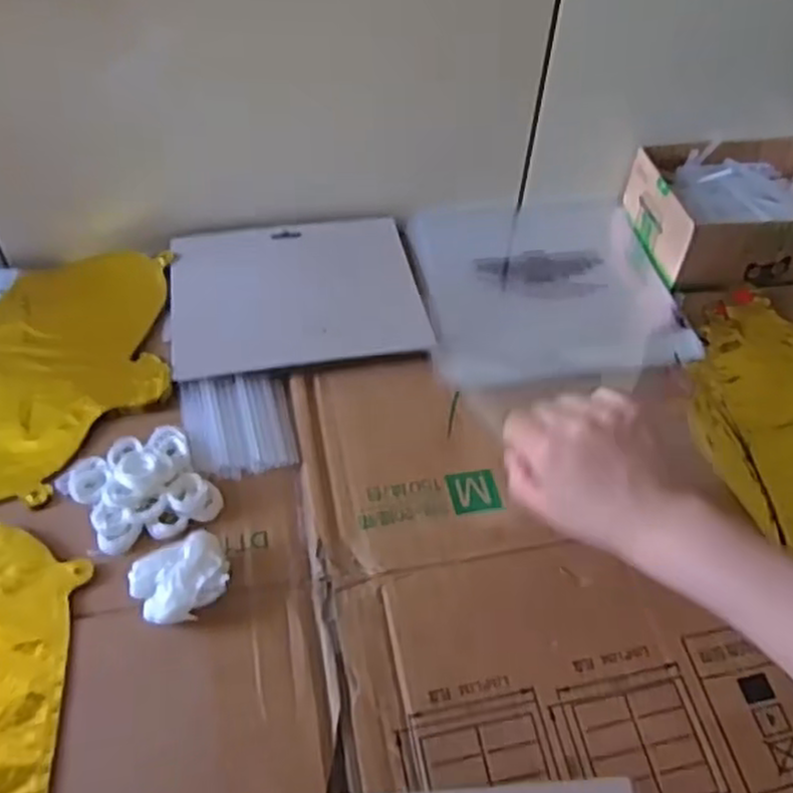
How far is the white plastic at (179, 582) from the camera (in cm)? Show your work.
Edges: (130, 595), (224, 549)
True size ≈ 6.2 cm
Apparent size = √((224 - 130)² + (595 - 549)²) = 105 px
Focal length ≈ 760 px
Depth = focal length × true size / apparent size = 760 × 6.2 / 105 = 44.9 cm
